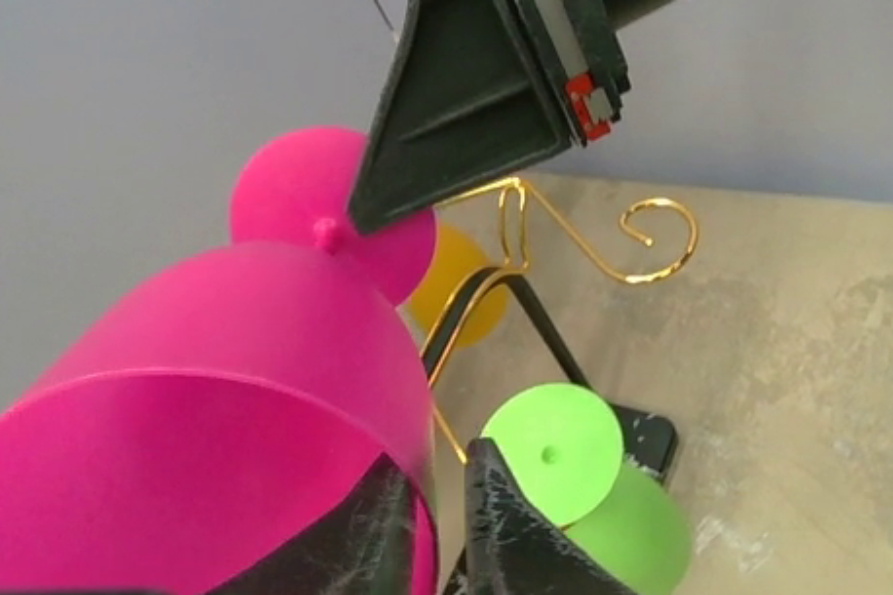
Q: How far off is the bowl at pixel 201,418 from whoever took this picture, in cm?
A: roughly 18.9 centimetres
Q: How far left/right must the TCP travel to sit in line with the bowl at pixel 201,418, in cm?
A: 6.2 centimetres to the left
